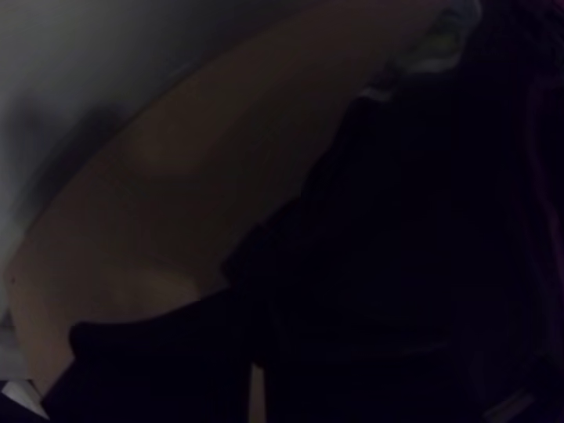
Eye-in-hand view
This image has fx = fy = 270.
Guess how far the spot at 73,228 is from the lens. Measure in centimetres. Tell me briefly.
The camera is separated from the spot at 73,228 by 17.4 centimetres.

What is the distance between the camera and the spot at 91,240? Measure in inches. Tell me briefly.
The spot at 91,240 appears at a camera distance of 6.6 inches.

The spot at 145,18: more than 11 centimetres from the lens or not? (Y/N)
Y.

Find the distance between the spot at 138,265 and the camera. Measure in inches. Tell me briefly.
The spot at 138,265 sits 6.1 inches from the camera.

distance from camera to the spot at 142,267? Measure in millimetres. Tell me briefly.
From the viewpoint of this photo, the spot at 142,267 is 155 millimetres away.

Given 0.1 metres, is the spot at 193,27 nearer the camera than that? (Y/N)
N.

